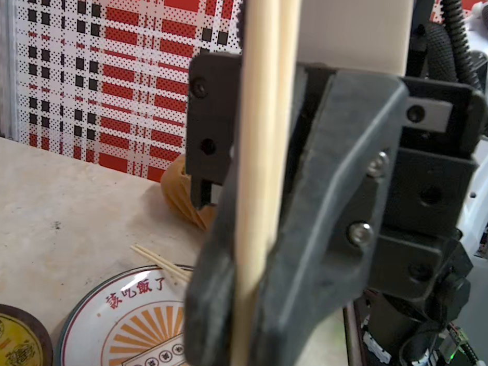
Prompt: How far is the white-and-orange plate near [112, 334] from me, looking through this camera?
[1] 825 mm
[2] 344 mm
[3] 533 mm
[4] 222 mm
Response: 2

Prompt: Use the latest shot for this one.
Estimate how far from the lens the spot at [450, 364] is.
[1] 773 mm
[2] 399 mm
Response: 2

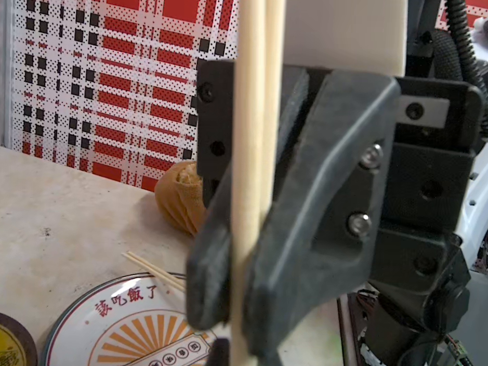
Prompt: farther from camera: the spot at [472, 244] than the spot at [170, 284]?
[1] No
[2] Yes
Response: 1

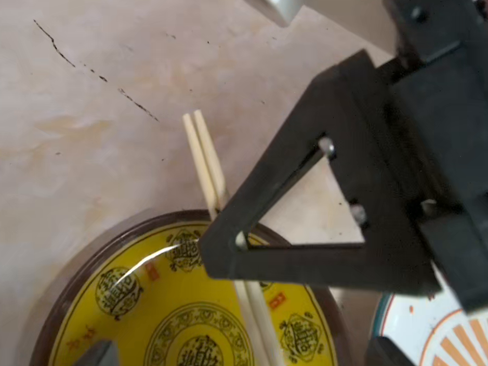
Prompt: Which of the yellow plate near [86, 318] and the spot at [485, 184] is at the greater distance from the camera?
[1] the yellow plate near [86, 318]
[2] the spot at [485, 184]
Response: 1

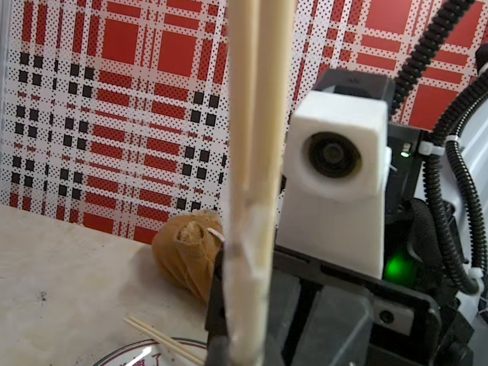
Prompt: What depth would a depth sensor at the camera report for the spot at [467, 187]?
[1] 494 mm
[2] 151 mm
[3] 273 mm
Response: 3

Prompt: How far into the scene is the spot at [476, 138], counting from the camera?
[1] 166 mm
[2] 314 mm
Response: 2

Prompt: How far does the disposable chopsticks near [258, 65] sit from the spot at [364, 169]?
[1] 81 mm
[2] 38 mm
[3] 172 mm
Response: 1

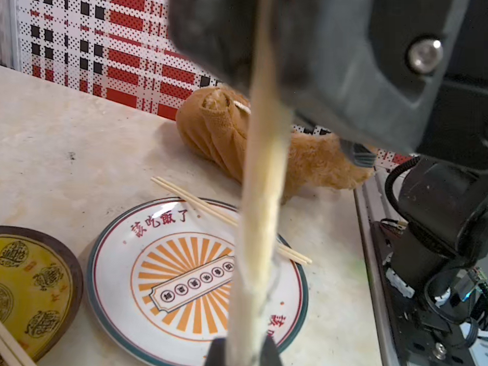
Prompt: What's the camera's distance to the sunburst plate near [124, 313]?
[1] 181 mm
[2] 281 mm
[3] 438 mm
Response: 2

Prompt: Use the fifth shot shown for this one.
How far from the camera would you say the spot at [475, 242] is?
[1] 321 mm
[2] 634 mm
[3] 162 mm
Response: 1

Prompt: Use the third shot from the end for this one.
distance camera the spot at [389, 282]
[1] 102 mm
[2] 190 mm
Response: 1

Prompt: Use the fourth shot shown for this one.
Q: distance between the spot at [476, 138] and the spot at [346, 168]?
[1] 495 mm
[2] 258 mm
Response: 2

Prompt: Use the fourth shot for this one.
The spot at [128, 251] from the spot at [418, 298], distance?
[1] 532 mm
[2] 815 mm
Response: 1

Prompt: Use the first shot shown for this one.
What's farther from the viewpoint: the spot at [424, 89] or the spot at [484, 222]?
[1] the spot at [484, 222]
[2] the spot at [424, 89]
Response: 1

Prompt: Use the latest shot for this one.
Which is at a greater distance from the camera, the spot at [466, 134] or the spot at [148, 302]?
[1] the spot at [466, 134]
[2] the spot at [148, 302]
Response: 2

